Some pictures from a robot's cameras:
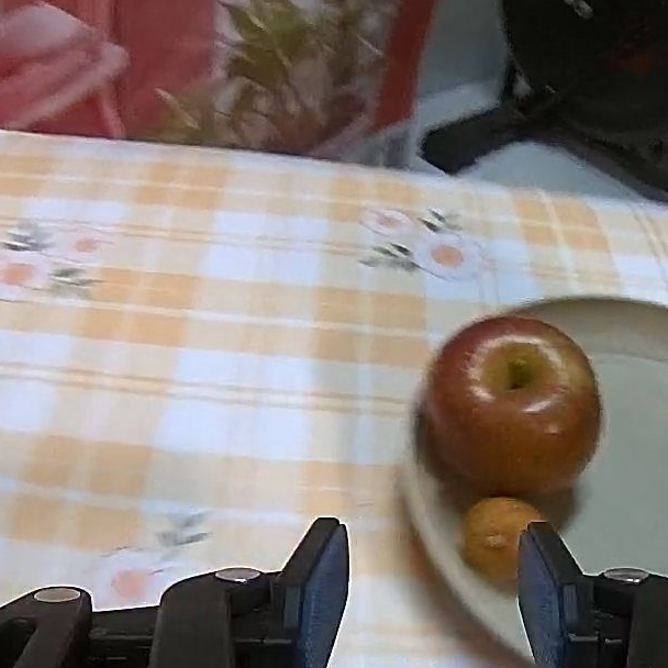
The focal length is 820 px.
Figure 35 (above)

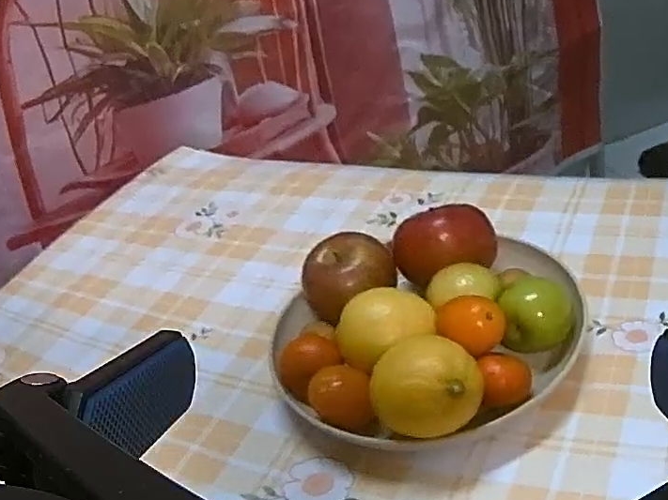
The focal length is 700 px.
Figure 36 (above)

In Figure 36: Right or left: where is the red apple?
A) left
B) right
B
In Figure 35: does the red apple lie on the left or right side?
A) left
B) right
B
